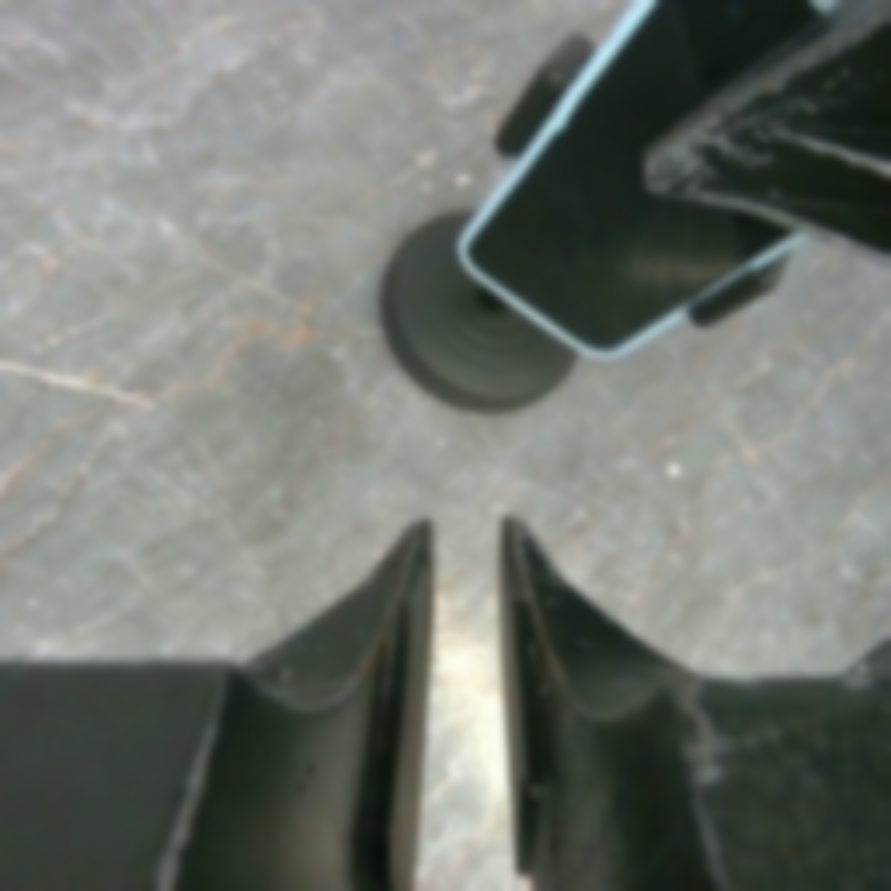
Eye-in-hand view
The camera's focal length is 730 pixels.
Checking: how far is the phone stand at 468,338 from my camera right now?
371 millimetres
